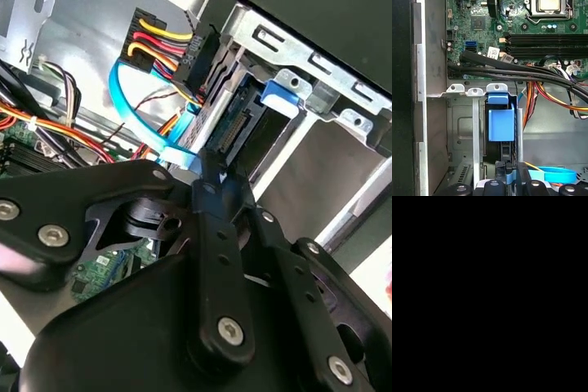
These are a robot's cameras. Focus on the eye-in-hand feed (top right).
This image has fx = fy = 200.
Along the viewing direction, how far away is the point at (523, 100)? 31.6 cm.
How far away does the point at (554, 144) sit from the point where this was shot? 31.8 cm.
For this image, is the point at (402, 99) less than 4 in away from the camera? No.
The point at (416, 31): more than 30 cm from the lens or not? No.
